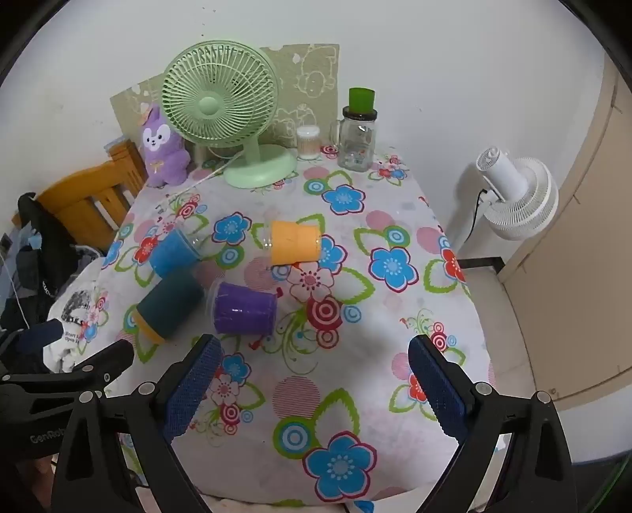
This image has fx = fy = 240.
Q1. Quick one: depth of the point at column 321, row 94?
A1. 0.475 m

Q2. What depth would a depth sensor at the camera report for the point at column 355, row 336?
A2. 0.308 m

Q3. Which one is deeper in the image, the point at column 215, row 316 or the point at column 472, row 159?
A3. the point at column 472, row 159

Q4. What is the distance between the camera and the point at column 201, row 83?
A4. 0.262 m

Q5. Under 0.2 m from the camera, the point at column 183, row 339? Yes or no?
A5. no

